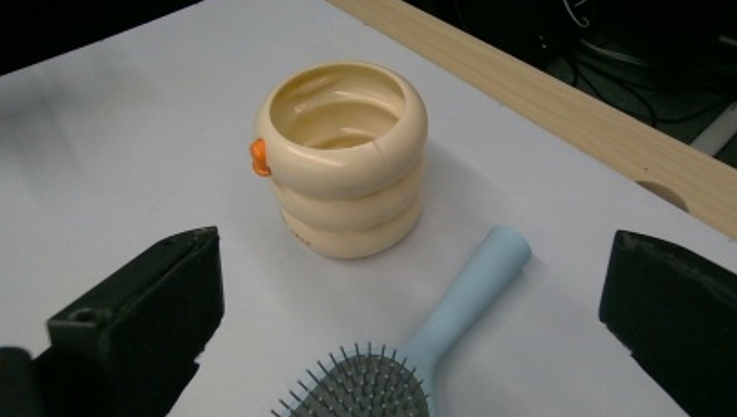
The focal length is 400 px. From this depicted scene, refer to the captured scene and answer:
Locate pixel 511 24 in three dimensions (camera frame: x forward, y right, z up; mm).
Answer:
(1275, 460, 592)

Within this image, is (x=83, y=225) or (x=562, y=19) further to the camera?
(x=562, y=19)

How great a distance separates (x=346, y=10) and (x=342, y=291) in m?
0.398

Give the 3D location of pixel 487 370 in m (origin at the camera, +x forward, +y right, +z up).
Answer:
(0.230, 0.069, -0.094)

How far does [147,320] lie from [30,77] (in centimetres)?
52.8

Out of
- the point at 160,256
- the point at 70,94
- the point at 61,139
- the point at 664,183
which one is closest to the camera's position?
the point at 160,256

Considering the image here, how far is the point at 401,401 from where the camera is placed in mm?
200

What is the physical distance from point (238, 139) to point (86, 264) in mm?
153

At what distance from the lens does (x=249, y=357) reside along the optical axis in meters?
0.243

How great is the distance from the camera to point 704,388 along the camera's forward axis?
65 millimetres

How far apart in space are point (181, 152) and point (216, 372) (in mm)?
202

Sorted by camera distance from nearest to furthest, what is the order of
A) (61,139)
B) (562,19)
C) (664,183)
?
(664,183) < (61,139) < (562,19)

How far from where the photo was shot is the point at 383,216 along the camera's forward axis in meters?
0.242

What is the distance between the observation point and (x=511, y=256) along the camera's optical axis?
0.250 m

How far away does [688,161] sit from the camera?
0.339 m

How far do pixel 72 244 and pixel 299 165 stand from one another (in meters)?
0.218

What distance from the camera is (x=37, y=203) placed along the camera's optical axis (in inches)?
12.89

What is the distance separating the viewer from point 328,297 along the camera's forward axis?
0.864 feet

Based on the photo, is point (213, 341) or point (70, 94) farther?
point (70, 94)

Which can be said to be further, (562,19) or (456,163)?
(562,19)

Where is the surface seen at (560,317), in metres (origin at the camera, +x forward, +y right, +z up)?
(0.246, 0.120, -0.068)

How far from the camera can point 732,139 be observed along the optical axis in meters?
1.198

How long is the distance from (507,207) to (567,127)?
0.444ft
